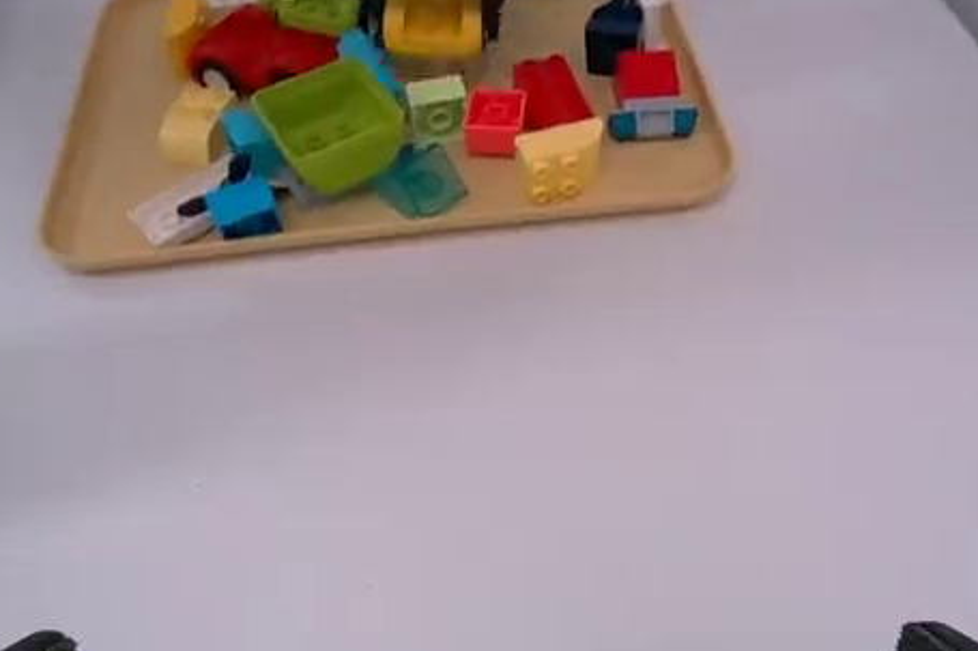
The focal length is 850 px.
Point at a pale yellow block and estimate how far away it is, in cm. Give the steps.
Position in the image: (559, 157)
Opposite edges: (558, 128), (574, 197)
Size in pixels = √((574 − 558)² + (197 − 128)²) = 71 px
Actual size ≈ 3.7 cm
Distance = focal length × actual size ÷ size in pixels = 850 × 3.7 ÷ 71 = 44.3 cm
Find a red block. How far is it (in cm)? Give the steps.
Position in the image: (555, 99)
Opposite edges: (527, 97), (578, 83)
Size in pixels = √((578 − 527)² + (97 − 83)²) = 53 px
Actual size ≈ 3.1 cm
Distance = focal length × actual size ÷ size in pixels = 850 × 3.1 ÷ 53 = 49.7 cm
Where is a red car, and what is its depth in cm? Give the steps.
Position in the image: (246, 54)
Opposite edges: (190, 72), (297, 29)
Size in pixels = √((297 − 190)² + (72 − 29)²) = 115 px
Actual size ≈ 7.1 cm
Distance = focal length × actual size ÷ size in pixels = 850 × 7.1 ÷ 115 = 52.5 cm
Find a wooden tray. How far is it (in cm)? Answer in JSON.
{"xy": [110, 164], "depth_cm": 49.4}
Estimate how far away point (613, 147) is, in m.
0.479
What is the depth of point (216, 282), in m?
0.438
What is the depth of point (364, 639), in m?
0.329
